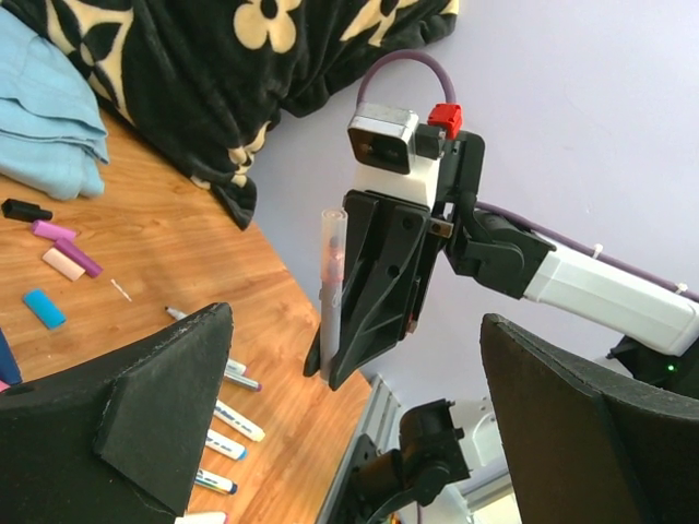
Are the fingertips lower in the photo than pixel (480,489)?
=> no
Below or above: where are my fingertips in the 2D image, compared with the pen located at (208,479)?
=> above
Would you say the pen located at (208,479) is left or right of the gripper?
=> left
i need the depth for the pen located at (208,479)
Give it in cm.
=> 33.8
